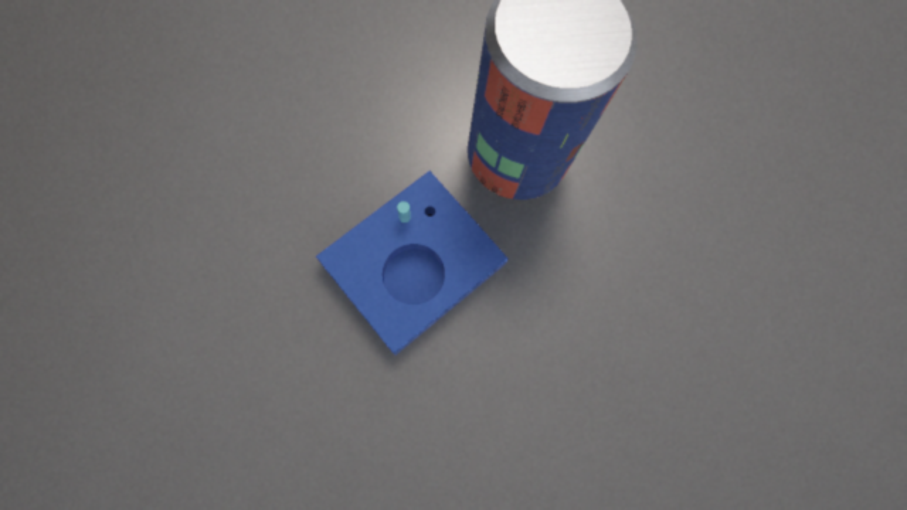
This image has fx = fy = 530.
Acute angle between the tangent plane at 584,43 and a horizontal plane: 0 deg
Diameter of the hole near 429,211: 0.7 centimeters
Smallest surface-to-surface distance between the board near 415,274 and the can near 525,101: 2.2 centimeters
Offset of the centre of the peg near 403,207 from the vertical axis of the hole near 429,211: 1.5 centimeters
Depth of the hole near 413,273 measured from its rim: 1.2 centimeters
